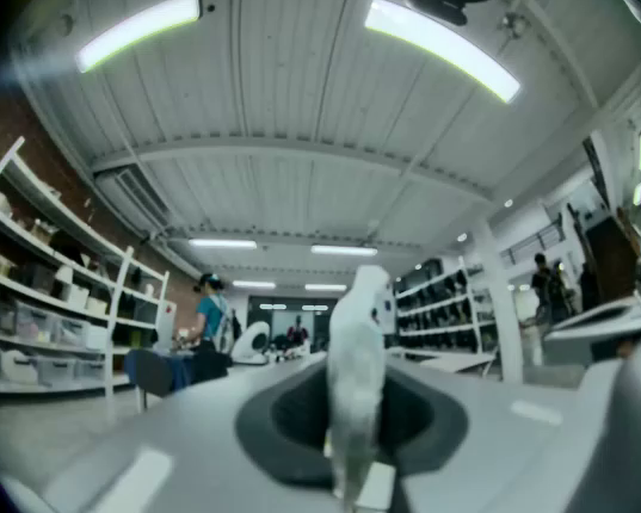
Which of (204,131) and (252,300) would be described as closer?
(204,131)

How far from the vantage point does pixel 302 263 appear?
4.652 m

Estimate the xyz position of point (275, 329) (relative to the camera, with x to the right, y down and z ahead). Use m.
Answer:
(-1.305, 2.039, 4.802)

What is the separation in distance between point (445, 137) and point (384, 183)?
3.021 ft

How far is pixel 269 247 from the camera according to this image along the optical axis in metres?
3.888

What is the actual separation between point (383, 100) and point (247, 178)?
5.861 feet

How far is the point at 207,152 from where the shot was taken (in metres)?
1.589

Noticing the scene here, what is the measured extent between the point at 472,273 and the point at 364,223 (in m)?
1.944

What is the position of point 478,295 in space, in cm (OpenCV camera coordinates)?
(221.9, 53.8, 194.1)

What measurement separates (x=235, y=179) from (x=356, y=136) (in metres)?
1.582

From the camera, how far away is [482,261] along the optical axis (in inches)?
81.91

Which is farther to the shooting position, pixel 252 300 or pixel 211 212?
pixel 252 300

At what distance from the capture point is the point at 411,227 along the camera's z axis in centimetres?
303.3

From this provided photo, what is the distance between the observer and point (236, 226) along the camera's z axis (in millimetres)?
3168

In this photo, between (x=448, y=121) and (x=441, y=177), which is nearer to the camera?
(x=448, y=121)

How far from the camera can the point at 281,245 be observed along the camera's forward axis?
10.989ft

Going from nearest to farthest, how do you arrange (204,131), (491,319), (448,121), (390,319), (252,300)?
(448,121), (204,131), (491,319), (252,300), (390,319)

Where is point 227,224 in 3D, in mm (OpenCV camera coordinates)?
(-1690, -577, 3127)

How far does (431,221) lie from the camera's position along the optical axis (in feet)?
9.226

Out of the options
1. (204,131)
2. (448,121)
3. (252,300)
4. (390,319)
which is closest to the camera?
(448,121)

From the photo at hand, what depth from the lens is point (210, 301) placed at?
1.620m

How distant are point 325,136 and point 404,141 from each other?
83.1 centimetres

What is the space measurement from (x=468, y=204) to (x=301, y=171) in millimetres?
2637
